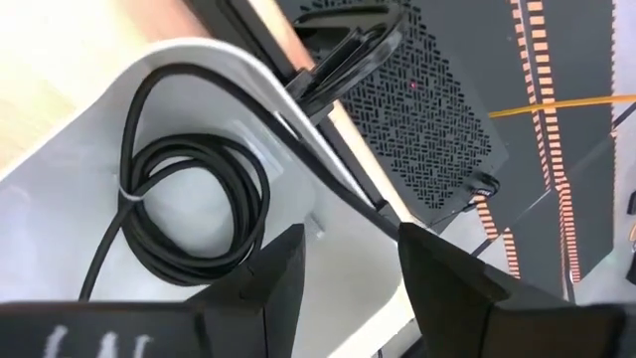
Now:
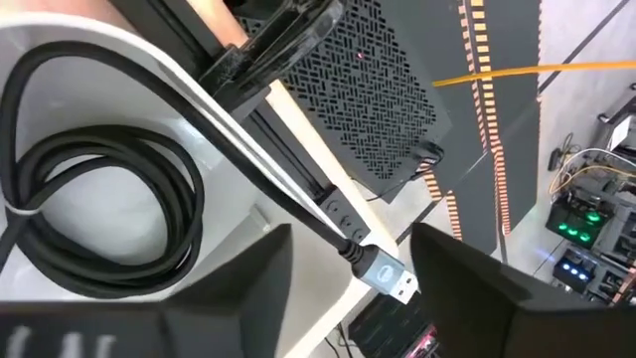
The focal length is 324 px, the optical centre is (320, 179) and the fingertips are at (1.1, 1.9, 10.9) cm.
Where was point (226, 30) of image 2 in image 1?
[298, 57]
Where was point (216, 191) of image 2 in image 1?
[279, 199]
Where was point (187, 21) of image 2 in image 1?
[267, 47]
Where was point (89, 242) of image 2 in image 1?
[173, 234]
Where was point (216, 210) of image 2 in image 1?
[277, 215]
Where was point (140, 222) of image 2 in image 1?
[213, 220]
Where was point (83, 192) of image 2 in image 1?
[173, 190]
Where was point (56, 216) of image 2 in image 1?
[152, 208]
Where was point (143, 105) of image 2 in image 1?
[227, 119]
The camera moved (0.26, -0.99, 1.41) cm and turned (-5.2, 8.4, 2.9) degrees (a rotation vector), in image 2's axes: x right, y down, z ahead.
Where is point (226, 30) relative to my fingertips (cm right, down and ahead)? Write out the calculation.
Match in image 1: (298, 57)
Lens distortion: small, but the shift is too small to rely on once the turn is undone
Depth by eye: about 13.5 cm
Right of the camera = (x - centre x) * depth / focal length = (226 - 320) * 13.5 / 324 = -3.9 cm
Down from the camera = (y - centre y) * depth / focal length = (30 - 179) * 13.5 / 324 = -6.2 cm
From the fingertips = (right, down, depth) - fingertips = (-3.9, -6.2, 13.5) - (1.1, 1.9, 10.9) = (-5.0, -8.1, 2.6) cm
Between the fingers? no
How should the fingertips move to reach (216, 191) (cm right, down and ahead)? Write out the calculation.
Match in image 1: (279, 199)
Lens distortion: small
Without the rotation = (279, 199) rotated by (5.2, -8.4, -2.9) degrees = (230, 173)
Disparity in y = 173 - 191 = -18 px
Pixels from centre = 173 - 179 = -6 px
Depth = (focal length * move down - pixels from centre * move ahead) / disparity = (324 * (-0.99) - (-6) * 1.41) / (-18) = (-320.76 - (-8.46)) / (-18) = -312.3 / (-18) = 17.4 cm
Right of the camera = (x - centre x) * depth / focal length = (216 - 320) * 17.4 / 324 = -5.6 cm
Down from the camera = (y - centre y) * depth / focal length = (191 - 179) * 17.4 / 324 = 0.6 cm
From the fingertips = (right, down, depth) - fingertips = (-5.6, 0.6, 17.4) - (1.1, 1.9, 10.9) = (-6.7, -1.3, 6.5) cm
Between the fingers? no
